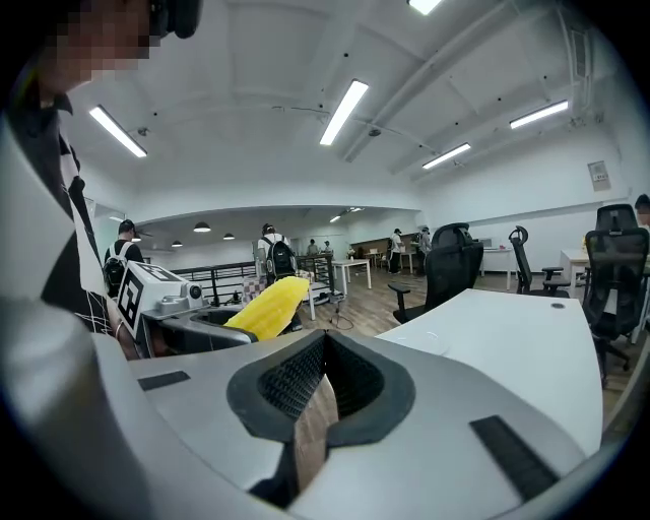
Prompt: Find the distance between the spot at <265, 307> and the surface at <211, 268>. Use meters. Number only.
Response: 3.66

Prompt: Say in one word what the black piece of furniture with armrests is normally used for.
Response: Sitting

Prompt: Please compute the straight-line distance between the surface at <230, 195> and the surface at <408, 200>. Use meters. Number only.
Response: 4.99

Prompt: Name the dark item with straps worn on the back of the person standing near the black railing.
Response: It is a backpack.

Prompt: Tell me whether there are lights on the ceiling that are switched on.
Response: Yes, several ceiling lights are switched on.

Prompt: Say how much deeper the surface at <316, 158> sits than the spot at <265, 307>. Use meters. Number only.
Response: 3.31

